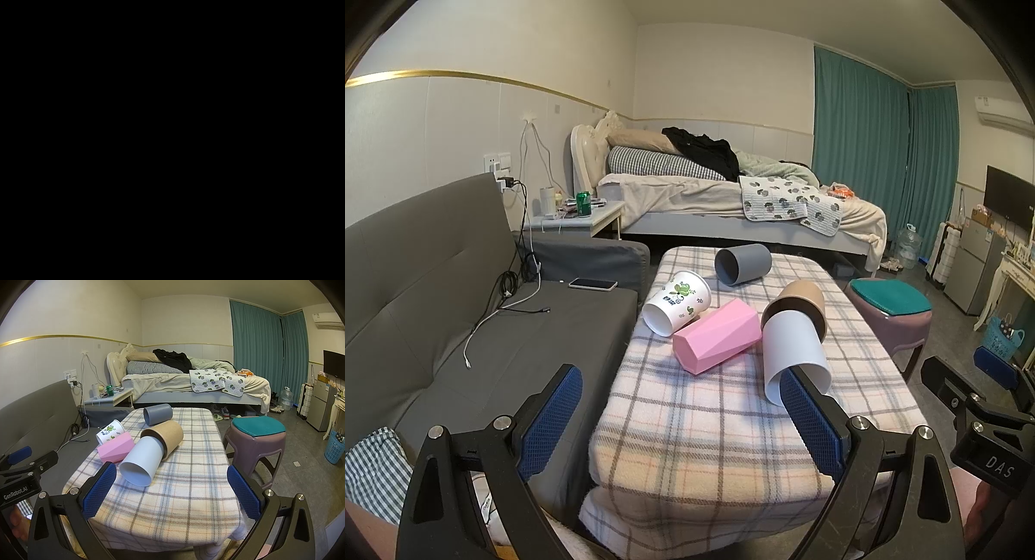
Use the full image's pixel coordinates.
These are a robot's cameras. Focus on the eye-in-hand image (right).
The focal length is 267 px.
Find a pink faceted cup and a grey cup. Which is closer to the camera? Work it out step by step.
Pink faceted cup: at (716, 336), depth ~ 28.9 cm
Grey cup: at (742, 263), depth ~ 46.6 cm
Compare the depths: 28.9 < 46.6
Closer: pink faceted cup
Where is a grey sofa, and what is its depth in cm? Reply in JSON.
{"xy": [452, 302], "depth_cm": 54.8}
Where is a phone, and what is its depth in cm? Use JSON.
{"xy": [592, 282], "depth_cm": 89.0}
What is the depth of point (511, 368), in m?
0.529
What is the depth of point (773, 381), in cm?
24.7
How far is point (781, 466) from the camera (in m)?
0.193
